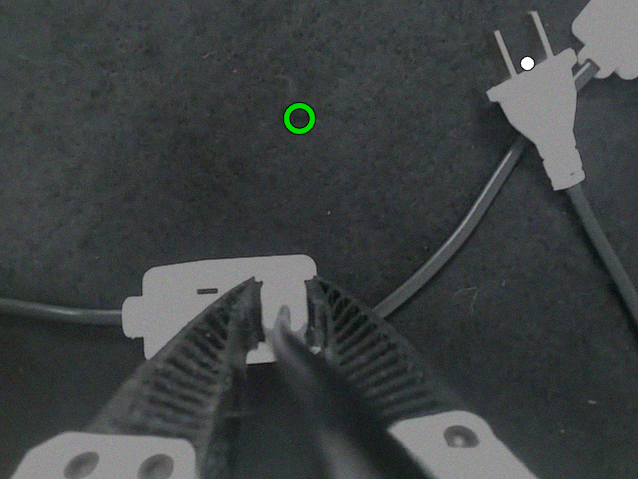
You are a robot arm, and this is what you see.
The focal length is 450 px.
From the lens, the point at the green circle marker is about 14.5 cm away.
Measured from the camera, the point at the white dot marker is 14.7 cm away.
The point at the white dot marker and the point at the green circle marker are 7.6 cm apart.
